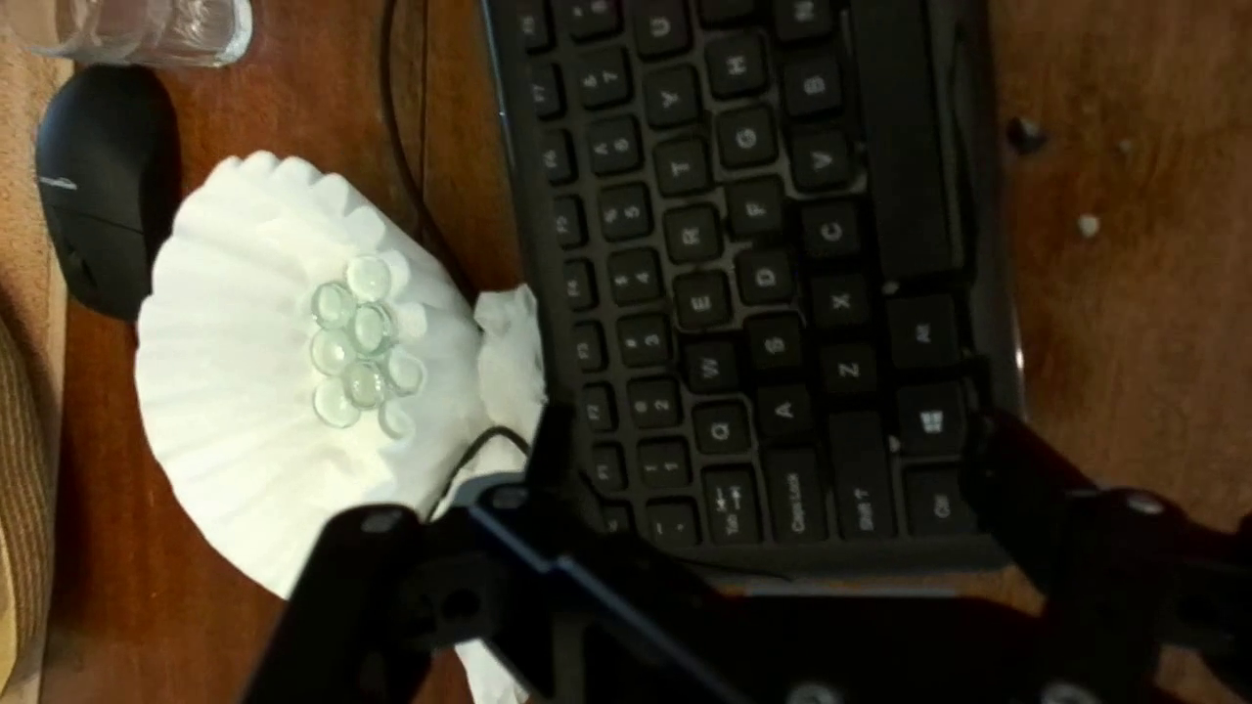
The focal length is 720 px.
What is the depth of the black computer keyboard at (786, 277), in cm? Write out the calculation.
Actual size ≈ 12.7 cm
Edges: (541, 302), (1003, 256)
Size in the image = √((1003 − 541)² + (302 − 256)²) = 464 px
Depth = focal length × actual size / size in the image = 720 × 12.7 / 464 = 19.7 cm
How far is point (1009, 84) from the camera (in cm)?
18.9
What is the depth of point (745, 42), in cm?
19.0
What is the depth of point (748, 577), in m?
0.218
